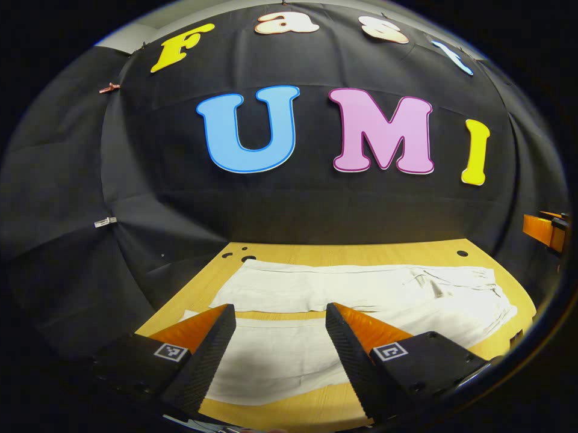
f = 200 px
<question>Find the real distance, not the image one, between the wooden table at pixel (280, 249) and point (339, 117). Reply in plain English.</question>
<answer>Measured point to point, the wooden table at pixel (280, 249) and point (339, 117) are 58.0 centimetres apart.</answer>
<question>how far between point (360, 210) and point (191, 177)
Reply in plain English.</question>
<answer>From point (360, 210) to point (191, 177) it is 61.9 centimetres.</answer>
<question>Compute the depth of point (191, 177) in camera coordinates. Reply in plain English.</question>
<answer>The distance from the camera to point (191, 177) is 62.8 centimetres.</answer>
<question>Measure point (365, 135) to point (349, 111), straight line. Reply in plain English.</question>
<answer>A string stretched from point (365, 135) to point (349, 111) would measure 9.3 centimetres.</answer>
<question>As seen in the photo, which lies farther from the camera: point (365, 135) or the wooden table at pixel (280, 249)? Reply in plain English.</question>
<answer>Of point (365, 135) and the wooden table at pixel (280, 249), the one with the larger depth is the wooden table at pixel (280, 249).</answer>
<question>Estimate the distance from the camera to point (189, 326). Reply in plain English.</question>
<answer>Point (189, 326) appears at a camera distance of 9.8 centimetres.</answer>
